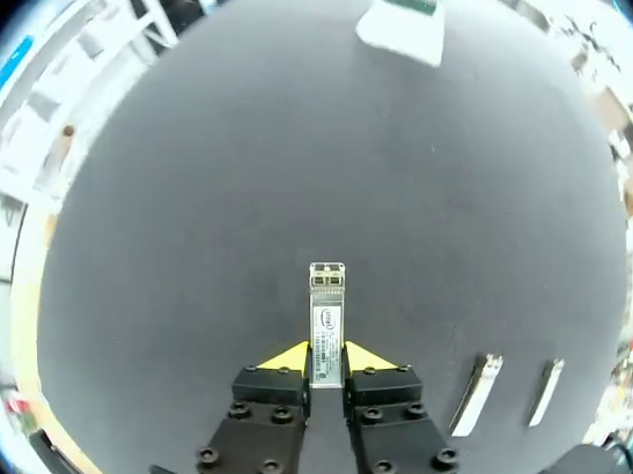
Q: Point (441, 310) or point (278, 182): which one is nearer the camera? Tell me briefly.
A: Point (441, 310), it seems.
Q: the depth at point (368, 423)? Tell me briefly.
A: Around 5.7 cm.
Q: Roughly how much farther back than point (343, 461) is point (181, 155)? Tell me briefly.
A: 5.2 cm more distance.
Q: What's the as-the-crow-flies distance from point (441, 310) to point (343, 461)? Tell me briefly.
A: Somewhere around 10.8 cm.
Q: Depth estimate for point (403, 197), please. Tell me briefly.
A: Approximately 13.4 cm.
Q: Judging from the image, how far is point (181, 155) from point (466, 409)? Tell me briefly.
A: 25.2 cm or so.
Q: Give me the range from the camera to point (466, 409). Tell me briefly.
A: I'd say 9.7 cm.
